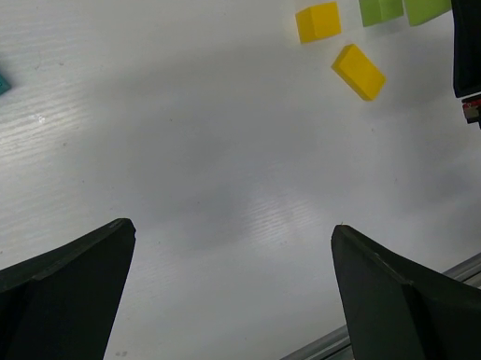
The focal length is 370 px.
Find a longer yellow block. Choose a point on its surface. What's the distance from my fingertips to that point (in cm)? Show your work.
Where the fingertips would meet: at (230, 230), depth ≈ 14.9 cm
Longer yellow block: at (358, 71), depth ≈ 32.9 cm
Forward = object depth - fingertip depth = 32.9 - 14.9 = 18.0 cm
Right of the fingertips ≈ 10.7 cm
Down from the fingertips ≈ -12.3 cm
Total distance = √(forward² + right² + down²) = √(18.0² + 10.7² + (-12.3)²) = 24.3 cm
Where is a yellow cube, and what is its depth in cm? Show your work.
Pixel: (318, 22)
Edges: (297, 26), (339, 17)
Apparent size = √((339 - 297)² + (26 - 17)²) = 43 px
Real size ≈ 3.5 cm
Depth = focal length × real size / apparent size = 370 × 3.5 / 43 = 30.1 cm
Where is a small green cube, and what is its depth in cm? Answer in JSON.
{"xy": [381, 6], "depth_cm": 31.0}
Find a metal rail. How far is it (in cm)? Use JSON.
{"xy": [326, 351], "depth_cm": 39.2}
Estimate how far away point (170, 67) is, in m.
0.279
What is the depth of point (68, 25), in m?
0.250
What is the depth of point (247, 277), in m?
0.339
